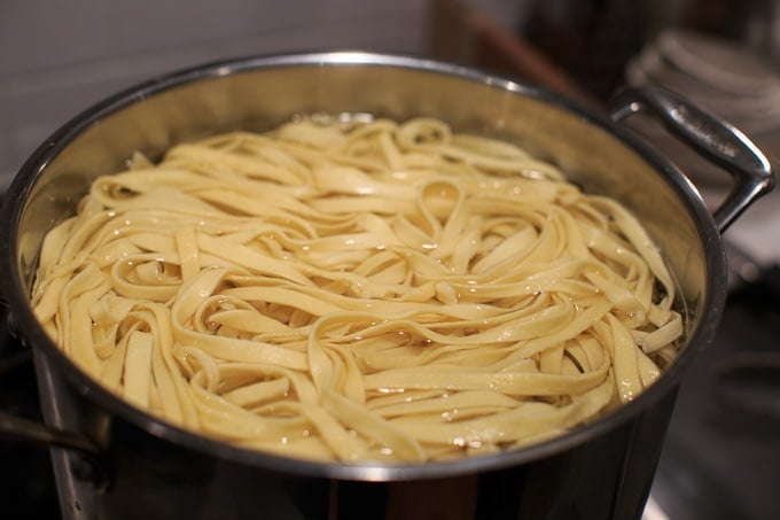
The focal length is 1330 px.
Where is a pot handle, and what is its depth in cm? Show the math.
Position in the image: (704, 144)
Edges: (628, 87), (765, 193)
Size in the image = √((765 − 628)² + (193 − 87)²) = 173 px
Physical size ≈ 6.5 cm
Depth = focal length × physical size / size in the image = 1330 × 6.5 / 173 = 50.0 cm
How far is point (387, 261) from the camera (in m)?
0.515
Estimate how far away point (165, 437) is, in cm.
37.5
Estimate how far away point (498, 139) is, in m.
0.587
